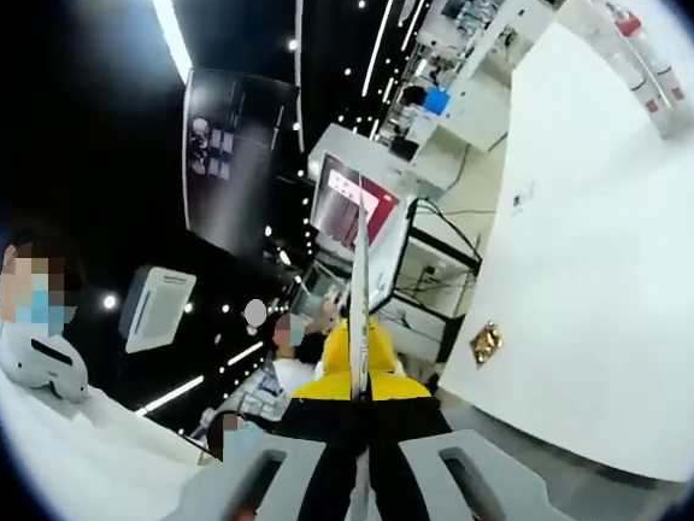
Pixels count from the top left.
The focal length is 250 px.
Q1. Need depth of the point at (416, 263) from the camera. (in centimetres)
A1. 217.0 centimetres

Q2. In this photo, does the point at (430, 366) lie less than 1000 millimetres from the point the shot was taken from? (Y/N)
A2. N

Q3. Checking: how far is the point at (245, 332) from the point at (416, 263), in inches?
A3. 162.6 inches

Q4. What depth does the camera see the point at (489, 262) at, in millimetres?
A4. 451 millimetres

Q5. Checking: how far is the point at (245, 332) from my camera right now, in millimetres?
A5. 4887 millimetres

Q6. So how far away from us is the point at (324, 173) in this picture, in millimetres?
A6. 647 millimetres

